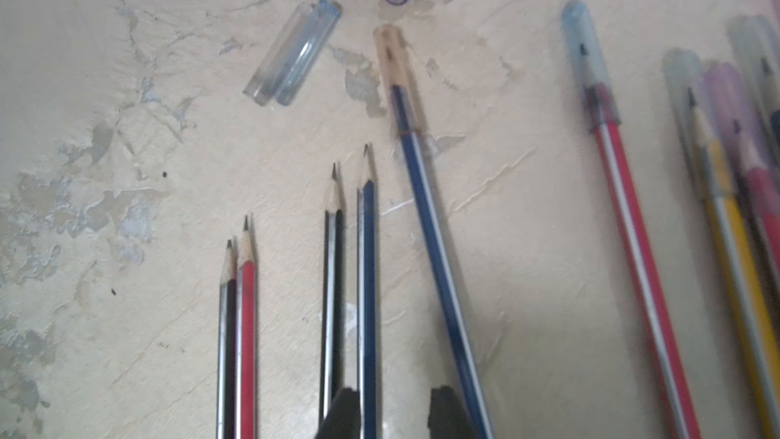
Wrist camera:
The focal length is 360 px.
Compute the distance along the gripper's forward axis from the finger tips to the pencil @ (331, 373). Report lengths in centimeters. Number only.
3
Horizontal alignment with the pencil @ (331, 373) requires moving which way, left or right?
left
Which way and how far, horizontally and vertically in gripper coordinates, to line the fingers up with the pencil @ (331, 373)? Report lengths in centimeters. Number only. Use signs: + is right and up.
[-2, -2]
